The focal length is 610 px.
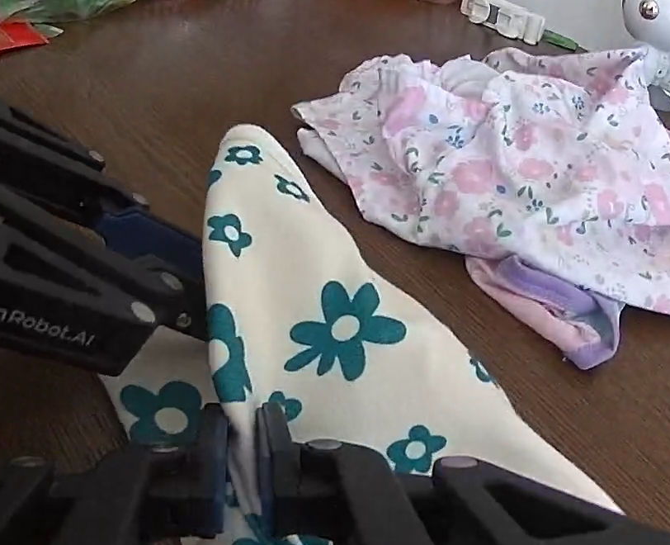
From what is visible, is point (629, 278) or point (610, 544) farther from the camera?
point (629, 278)

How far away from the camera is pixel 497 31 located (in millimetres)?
624

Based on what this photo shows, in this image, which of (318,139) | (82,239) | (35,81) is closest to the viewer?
(82,239)

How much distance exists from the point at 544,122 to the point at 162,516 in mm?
280

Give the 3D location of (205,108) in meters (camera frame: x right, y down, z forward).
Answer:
(-0.079, -0.102, 0.366)

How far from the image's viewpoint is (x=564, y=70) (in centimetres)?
37.3

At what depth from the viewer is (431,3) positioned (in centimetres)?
67.3

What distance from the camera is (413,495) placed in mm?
88

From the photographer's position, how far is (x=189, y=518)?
90mm

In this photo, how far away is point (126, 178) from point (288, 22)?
29.9 cm

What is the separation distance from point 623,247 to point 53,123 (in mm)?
321

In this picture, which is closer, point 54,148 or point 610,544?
point 610,544

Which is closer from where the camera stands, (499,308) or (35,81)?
(499,308)

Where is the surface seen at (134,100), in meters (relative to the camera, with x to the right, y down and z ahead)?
(-0.124, -0.109, 0.364)

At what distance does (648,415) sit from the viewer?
0.757 feet

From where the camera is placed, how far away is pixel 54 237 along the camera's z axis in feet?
0.468

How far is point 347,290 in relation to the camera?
0.170m

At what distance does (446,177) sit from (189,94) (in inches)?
7.27

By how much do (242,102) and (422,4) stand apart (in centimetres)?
38.4

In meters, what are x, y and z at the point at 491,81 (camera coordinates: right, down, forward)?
(0.090, -0.106, 0.329)

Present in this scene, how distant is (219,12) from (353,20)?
12.9cm

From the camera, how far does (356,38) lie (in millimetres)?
518

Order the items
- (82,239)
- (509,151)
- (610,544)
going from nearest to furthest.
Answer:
1. (610,544)
2. (82,239)
3. (509,151)
